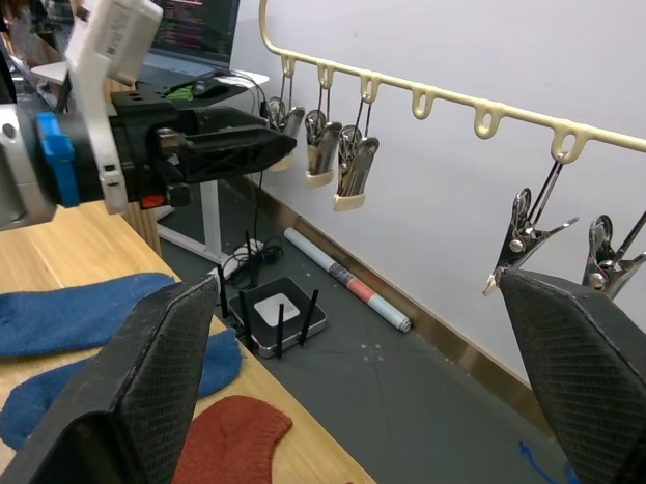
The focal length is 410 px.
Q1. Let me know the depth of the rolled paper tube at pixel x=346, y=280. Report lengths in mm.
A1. It's 1288 mm away.

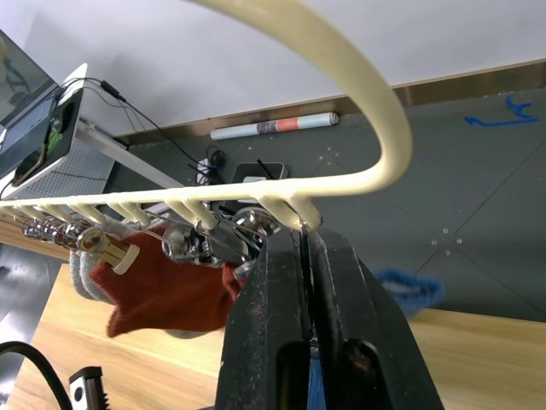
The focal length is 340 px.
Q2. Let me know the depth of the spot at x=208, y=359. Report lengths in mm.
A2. It's 379 mm away.

